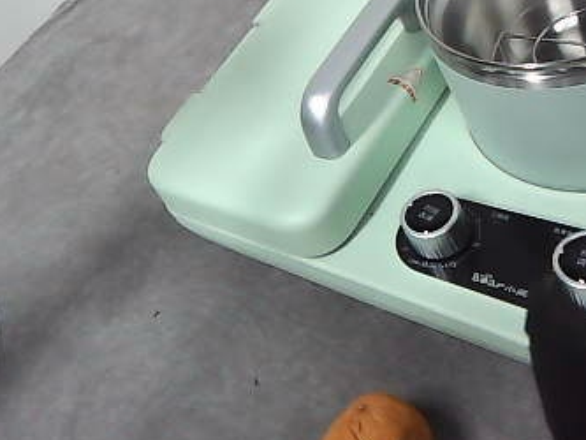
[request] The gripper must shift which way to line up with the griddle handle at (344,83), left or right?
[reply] right
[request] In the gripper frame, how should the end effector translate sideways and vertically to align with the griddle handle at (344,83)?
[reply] right 4.8 cm; down 7.1 cm
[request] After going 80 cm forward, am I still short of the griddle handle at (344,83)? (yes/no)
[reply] no
